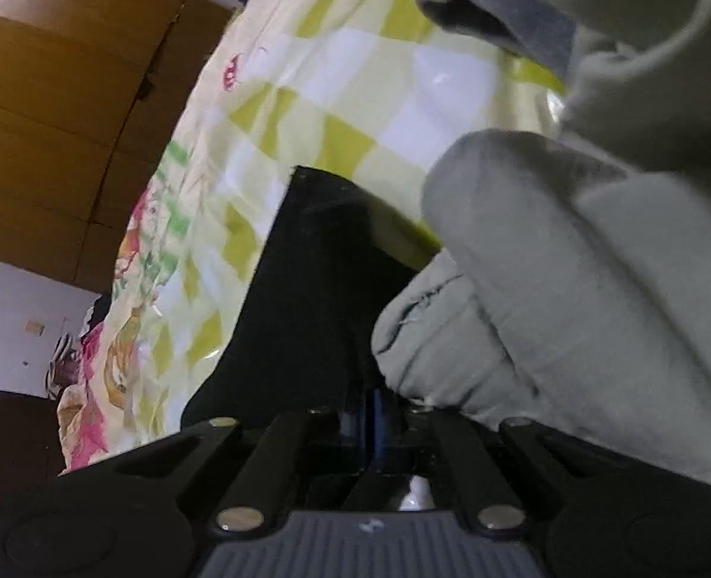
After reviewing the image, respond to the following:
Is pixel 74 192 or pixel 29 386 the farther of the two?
pixel 74 192

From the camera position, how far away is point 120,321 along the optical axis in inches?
38.33

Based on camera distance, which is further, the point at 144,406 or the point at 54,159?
the point at 54,159

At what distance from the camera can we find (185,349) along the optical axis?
0.434 m

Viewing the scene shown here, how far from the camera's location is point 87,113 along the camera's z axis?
5.679ft

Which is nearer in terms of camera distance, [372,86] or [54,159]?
[372,86]

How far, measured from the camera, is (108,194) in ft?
6.535

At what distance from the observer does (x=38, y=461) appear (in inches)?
45.04

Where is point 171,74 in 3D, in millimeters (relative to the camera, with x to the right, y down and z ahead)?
(-881, -1009, 1808)

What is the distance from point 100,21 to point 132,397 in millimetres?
1859

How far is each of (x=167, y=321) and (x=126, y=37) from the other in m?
1.812

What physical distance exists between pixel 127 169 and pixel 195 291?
189.8 cm

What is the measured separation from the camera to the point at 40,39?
143.4 cm

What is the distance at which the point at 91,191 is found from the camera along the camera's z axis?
194.4 cm

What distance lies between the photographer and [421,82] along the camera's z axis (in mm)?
207

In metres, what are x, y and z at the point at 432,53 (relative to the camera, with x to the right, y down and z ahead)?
(0.039, -0.121, 0.204)

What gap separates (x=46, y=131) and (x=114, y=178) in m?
0.449

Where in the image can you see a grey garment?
(502,14)
